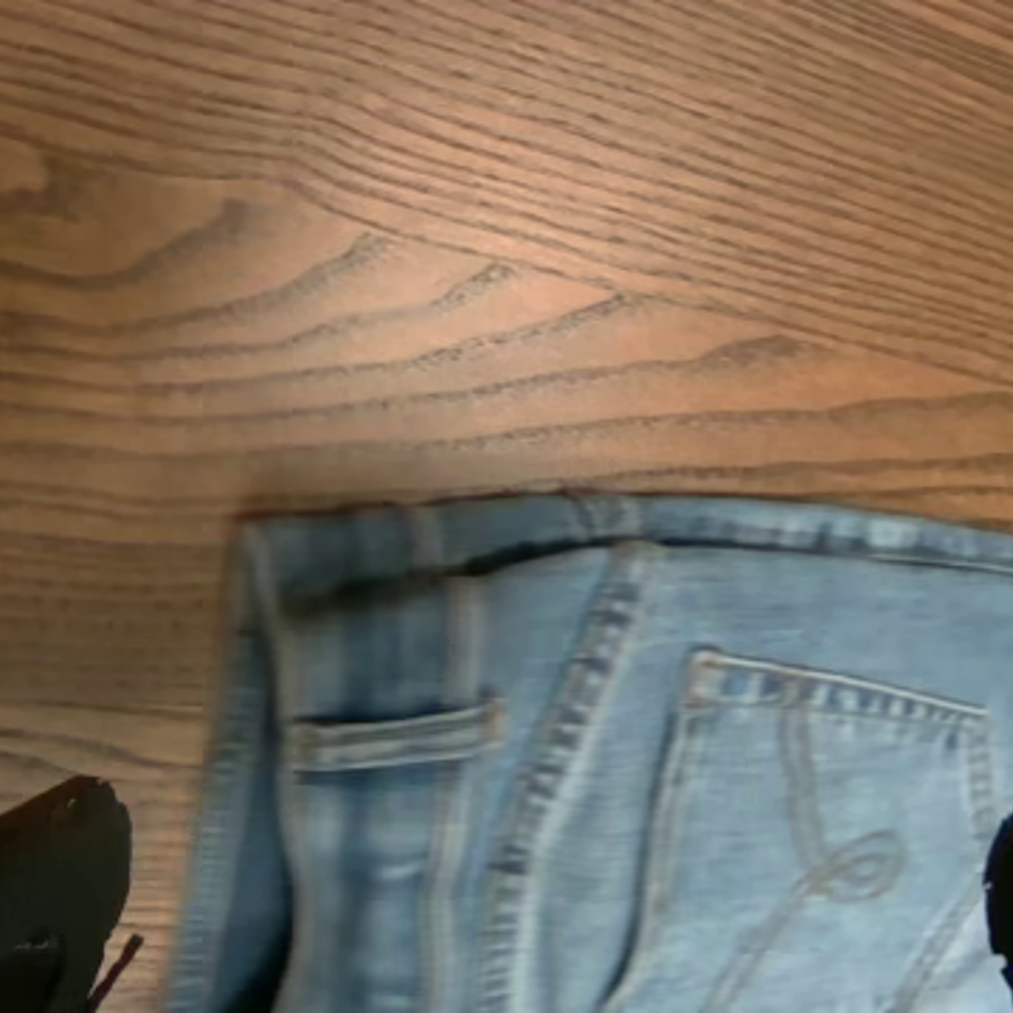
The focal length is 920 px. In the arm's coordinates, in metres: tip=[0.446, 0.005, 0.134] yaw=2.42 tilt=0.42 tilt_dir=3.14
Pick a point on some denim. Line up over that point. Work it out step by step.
Denim: at (640, 733)
Where the gripper would land: (378, 545)
Error right in the image ≈ 0.072 m
Error up in the image ≈ -0.059 m
Image right, in the arm's axes = (cos(yaw), sin(yaw)) = (cos(2.42), sin(2.42)) = (-0.751, 0.661)
Image up, in the arm's axes = (-sin(yaw), cos(yaw)) = (-0.661, -0.751)
Move = error right × image right + error up × image up = 0.072 × (-0.751, 0.661) + (-0.059) × (-0.661, -0.751) = (-0.015, 0.092) m
New position = tip + move = (0.446, 0.005) + (-0.015, 0.092) = (0.431, 0.097) m
Distance to move = √((-0.015)² + 0.092²) = 0.093 m
Lined up to begin with (within 0.02 m)? 0.093 ≥ 0.02, so no
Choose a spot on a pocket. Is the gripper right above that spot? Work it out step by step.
Pocket: at (823, 820)
Where the gripper would land: (378, 545)
Error right in the image ≈ 0.134 m
Error up in the image ≈ -0.096 m
Image right, in the arm's axes = (cos(yaw), sin(yaw)) = (cos(2.42), sin(2.42)) = (-0.751, 0.661)
Image up, in the arm's axes = (-sin(yaw), cos(yaw)) = (-0.661, -0.751)
Move = error right × image right + error up × image up = 0.134 × (-0.751, 0.661) + (-0.096) × (-0.661, -0.751) = (-0.037, 0.161) m
New position = tip + move = (0.446, 0.005) + (-0.037, 0.161) = (0.409, 0.166) m
Distance to move = √((-0.037)² + 0.161²) = 0.165 m
Lined up (within 0.02 m)? 0.165 ≥ 0.02, so no
